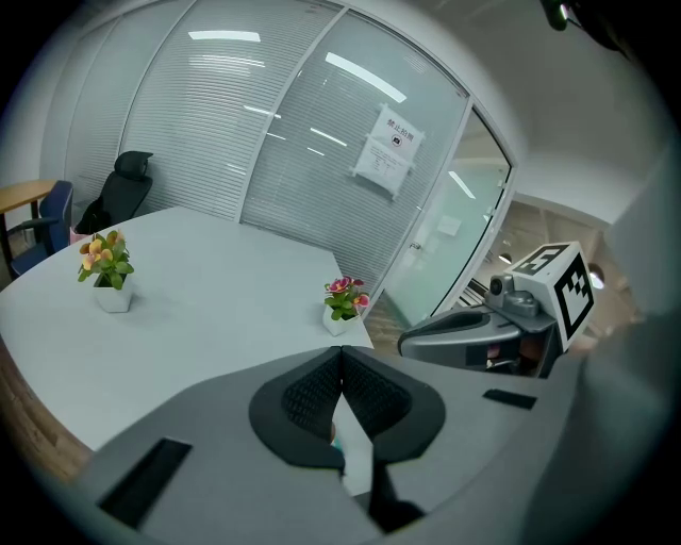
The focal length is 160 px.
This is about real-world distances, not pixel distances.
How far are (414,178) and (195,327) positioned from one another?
1287mm

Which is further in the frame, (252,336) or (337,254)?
(337,254)

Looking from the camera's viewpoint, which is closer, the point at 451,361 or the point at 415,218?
the point at 451,361

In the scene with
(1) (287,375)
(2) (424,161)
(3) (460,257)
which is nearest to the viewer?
(1) (287,375)

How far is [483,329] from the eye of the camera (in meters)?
0.10

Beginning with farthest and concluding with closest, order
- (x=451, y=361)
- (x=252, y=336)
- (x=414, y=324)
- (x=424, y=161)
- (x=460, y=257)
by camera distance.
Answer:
1. (x=414, y=324)
2. (x=460, y=257)
3. (x=424, y=161)
4. (x=252, y=336)
5. (x=451, y=361)

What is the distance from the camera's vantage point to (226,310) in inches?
12.38

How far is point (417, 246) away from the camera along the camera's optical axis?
7.164 ft

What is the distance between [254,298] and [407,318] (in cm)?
217.4

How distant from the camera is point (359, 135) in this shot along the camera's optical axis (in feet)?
2.50

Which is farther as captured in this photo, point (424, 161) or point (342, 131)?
point (424, 161)

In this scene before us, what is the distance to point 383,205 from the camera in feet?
3.26

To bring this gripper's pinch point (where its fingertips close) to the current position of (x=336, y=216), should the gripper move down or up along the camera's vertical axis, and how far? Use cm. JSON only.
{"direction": "up", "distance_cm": 38.5}

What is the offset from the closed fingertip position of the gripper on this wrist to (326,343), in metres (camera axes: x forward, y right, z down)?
(0.253, -0.041, 0.121)

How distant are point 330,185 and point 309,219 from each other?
0.774ft

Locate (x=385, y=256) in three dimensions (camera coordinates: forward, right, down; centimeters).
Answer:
(118.5, 34.5, -11.0)

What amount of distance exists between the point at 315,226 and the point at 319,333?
2.355 feet

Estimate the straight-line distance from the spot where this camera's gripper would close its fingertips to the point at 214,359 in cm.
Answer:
26.6

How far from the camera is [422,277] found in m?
2.04

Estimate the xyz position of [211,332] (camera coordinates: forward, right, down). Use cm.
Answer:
(25.1, -25.0, 12.1)

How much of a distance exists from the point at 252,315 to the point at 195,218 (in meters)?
0.69

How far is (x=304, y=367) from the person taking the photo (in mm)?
72

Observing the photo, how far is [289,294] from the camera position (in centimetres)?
47.0

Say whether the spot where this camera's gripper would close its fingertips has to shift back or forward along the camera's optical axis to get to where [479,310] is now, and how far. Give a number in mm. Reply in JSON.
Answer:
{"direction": "forward", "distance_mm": 29}

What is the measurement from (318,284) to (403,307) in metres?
1.96

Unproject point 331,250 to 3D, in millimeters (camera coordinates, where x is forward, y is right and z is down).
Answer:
(1045, -56, -130)

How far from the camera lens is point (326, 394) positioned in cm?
8.1
